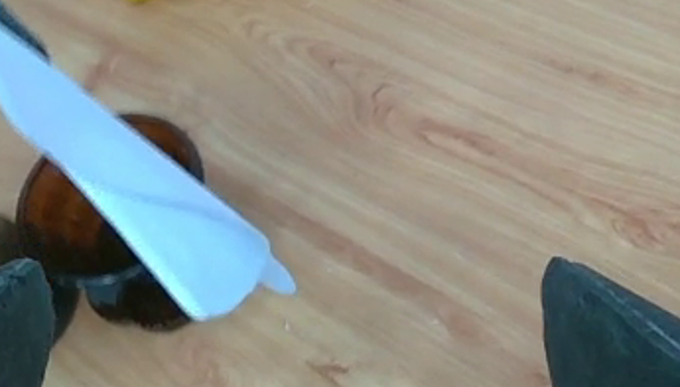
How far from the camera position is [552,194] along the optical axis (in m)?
0.489

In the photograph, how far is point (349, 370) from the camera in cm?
45.8

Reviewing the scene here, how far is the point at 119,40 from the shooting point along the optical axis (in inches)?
24.12

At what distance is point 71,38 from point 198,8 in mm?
100

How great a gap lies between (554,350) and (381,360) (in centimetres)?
32.3

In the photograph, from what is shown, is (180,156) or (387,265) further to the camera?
(387,265)

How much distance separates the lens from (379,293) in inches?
18.79

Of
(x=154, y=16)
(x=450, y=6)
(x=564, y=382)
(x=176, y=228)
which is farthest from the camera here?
(x=154, y=16)

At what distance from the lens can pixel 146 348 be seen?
0.485 meters

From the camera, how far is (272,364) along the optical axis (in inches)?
18.40

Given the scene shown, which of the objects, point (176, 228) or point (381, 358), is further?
point (381, 358)

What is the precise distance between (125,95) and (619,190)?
1.085 ft

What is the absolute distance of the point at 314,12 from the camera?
1.940 feet

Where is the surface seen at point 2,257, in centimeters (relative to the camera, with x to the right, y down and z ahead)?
(-18.2, 3.5, 44.7)

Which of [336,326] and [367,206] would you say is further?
[367,206]

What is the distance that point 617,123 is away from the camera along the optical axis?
50.5 centimetres

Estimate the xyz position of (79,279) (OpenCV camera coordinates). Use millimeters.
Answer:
(-133, 44, 425)

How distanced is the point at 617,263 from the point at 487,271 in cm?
6.9

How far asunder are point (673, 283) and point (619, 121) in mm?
104

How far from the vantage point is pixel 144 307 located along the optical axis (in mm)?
473

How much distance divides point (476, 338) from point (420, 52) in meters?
0.199

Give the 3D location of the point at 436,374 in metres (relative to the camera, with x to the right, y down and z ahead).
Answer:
(0.050, 0.095, 0.449)

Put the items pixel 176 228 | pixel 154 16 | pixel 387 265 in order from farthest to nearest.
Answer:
pixel 154 16 → pixel 387 265 → pixel 176 228
